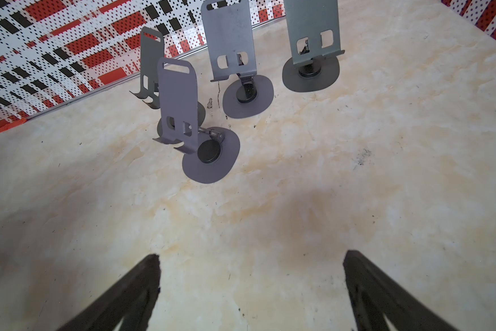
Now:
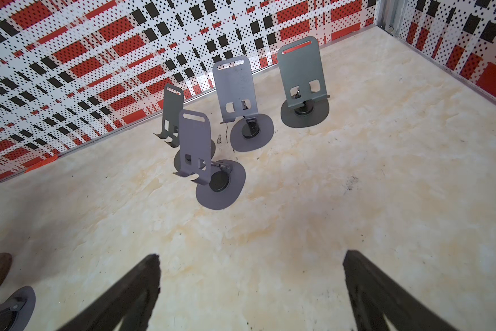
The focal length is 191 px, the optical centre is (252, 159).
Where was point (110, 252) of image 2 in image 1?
[85, 227]
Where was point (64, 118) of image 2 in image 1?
[28, 74]
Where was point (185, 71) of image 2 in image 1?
[170, 21]
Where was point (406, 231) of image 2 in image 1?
[424, 213]
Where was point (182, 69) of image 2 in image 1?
[166, 19]
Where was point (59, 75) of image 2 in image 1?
[12, 16]
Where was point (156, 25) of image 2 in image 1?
out of view
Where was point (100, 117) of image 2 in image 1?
[72, 74]
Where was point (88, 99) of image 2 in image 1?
[54, 51]
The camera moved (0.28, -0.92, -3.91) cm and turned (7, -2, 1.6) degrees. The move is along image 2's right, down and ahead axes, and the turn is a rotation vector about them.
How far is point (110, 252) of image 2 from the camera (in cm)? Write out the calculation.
Same point in image 1: (85, 227)
Lens distortion: small, but non-square pixels can throw off triangulation
Estimated depth ≈ 30.0 cm
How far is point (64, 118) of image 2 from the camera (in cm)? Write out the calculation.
Same point in image 1: (28, 74)
Lens distortion: small, but non-square pixels can throw off triangulation
Estimated depth ≈ 51.3 cm
